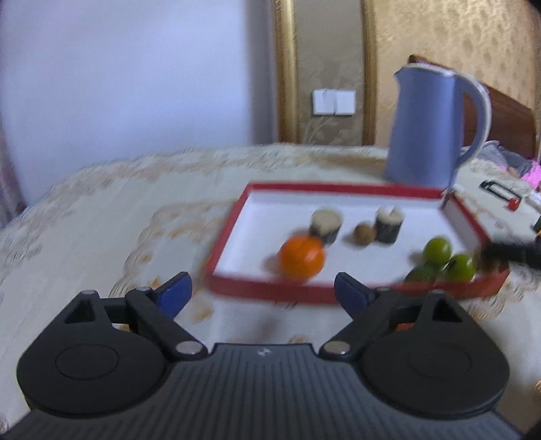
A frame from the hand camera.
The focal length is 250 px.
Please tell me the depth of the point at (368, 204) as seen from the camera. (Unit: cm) ~34.7cm
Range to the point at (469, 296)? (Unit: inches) ~7.1in
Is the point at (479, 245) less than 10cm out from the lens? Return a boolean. false
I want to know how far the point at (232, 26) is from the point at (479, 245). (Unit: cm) ~95.5cm
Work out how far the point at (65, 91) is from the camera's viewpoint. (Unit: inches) ~26.4in
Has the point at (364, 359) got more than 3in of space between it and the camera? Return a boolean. false
